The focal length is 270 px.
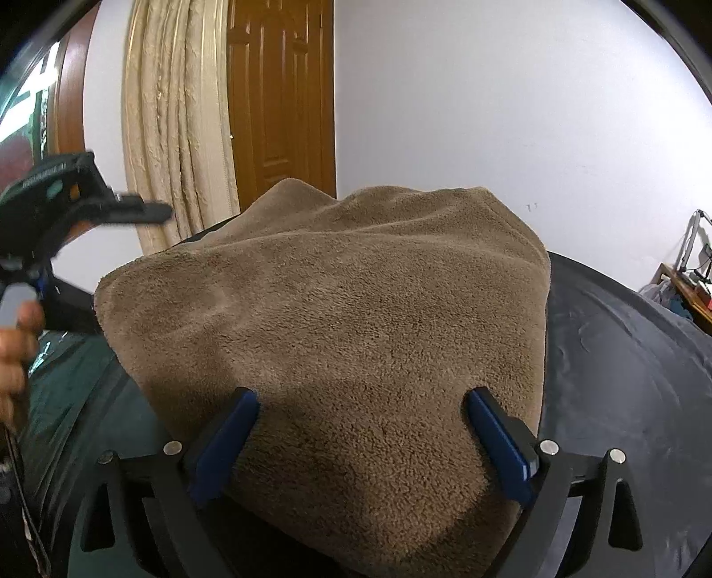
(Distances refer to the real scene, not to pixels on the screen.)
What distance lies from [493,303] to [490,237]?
76mm

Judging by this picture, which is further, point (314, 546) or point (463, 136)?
point (463, 136)

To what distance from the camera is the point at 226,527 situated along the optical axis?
10.3 centimetres

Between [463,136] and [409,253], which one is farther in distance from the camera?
[463,136]

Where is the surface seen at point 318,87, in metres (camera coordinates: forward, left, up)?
(1.236, 0.252, 1.358)

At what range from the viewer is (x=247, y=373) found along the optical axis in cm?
11.0

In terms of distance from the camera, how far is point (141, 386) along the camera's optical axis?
0.10 m

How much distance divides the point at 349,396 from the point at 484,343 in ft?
0.22

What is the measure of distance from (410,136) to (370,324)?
1.65 meters

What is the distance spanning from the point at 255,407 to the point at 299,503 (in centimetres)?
4.2

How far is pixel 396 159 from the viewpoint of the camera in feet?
4.91

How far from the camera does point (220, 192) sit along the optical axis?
845 mm

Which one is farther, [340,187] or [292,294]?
[340,187]

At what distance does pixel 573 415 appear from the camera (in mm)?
155

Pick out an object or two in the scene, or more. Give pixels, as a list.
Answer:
- dark-covered counter [631, 355]

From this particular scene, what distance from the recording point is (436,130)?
50.21 inches

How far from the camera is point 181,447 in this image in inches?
2.69

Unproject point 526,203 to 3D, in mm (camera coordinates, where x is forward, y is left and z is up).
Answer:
(1247, -925, 610)
